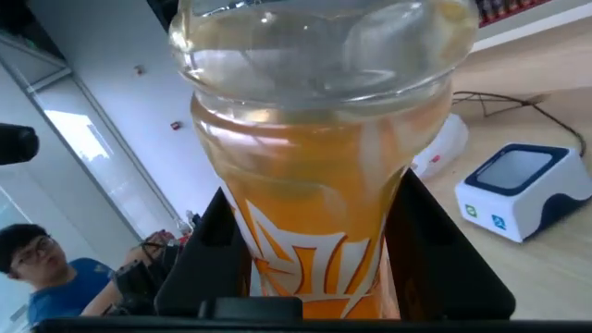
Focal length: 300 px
| farther target (point (450, 205), point (530, 221)) | Point (450, 205). |
| 3D dist point (530, 221) to point (487, 240) | 56 millimeters. |
| point (555, 275) z-depth | 305 millimeters. |
| farther from camera (point (487, 240) vs point (477, 77)) | Point (477, 77). |
